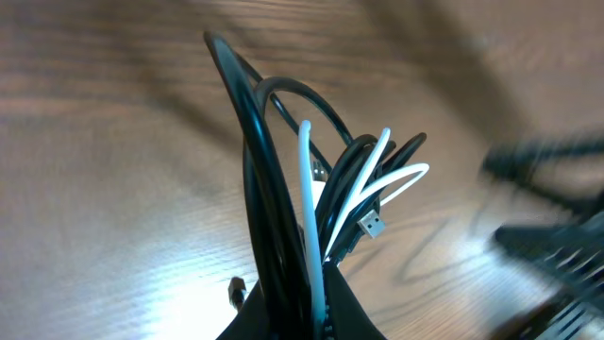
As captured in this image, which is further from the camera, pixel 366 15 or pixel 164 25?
pixel 366 15

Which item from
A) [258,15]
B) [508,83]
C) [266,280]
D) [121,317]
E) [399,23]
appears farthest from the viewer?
[508,83]

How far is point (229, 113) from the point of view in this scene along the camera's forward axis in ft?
0.891

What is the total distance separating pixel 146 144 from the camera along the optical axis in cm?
24.2

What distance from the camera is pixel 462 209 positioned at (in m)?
0.411

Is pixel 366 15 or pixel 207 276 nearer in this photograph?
pixel 207 276

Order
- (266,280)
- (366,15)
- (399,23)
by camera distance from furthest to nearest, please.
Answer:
(399,23) → (366,15) → (266,280)

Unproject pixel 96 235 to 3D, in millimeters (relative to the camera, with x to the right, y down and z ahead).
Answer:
(-155, 49, 226)

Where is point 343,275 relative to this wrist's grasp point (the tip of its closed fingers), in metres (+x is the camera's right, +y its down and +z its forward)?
(0.043, 0.077, 0.230)

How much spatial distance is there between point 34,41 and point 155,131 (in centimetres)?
9.6

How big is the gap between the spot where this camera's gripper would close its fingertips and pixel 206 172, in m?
0.189

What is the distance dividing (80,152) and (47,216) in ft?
0.162

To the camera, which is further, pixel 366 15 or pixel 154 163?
pixel 366 15

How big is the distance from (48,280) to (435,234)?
0.388 m

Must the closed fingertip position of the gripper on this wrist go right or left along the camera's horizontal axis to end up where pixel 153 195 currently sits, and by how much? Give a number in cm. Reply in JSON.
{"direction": "left", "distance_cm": 12.0}

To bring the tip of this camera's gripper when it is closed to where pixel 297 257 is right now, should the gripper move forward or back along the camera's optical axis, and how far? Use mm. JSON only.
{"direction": "back", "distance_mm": 20}

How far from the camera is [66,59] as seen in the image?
219 millimetres

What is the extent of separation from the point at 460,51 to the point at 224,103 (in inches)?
13.04

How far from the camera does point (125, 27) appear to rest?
0.236 meters

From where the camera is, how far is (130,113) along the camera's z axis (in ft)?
0.778

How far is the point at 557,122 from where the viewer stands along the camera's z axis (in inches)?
20.62

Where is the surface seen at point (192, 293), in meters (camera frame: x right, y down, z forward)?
(-0.094, 0.103, 0.256)

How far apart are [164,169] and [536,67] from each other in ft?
1.893

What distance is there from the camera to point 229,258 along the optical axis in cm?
27.1

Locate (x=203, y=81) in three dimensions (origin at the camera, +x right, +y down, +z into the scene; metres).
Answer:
(-0.086, -0.076, 0.262)

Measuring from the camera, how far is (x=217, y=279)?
26.6cm
